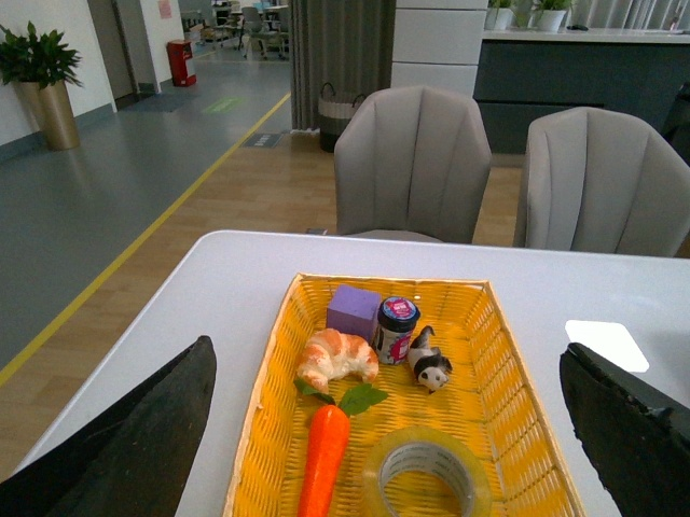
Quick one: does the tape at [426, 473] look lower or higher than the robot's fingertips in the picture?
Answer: Lower.
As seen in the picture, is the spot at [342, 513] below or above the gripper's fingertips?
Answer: Below.
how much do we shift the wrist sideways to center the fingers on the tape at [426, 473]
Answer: 7.2 centimetres to the right.
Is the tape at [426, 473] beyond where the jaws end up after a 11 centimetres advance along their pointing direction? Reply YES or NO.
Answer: YES.
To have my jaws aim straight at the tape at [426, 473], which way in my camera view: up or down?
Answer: Down.
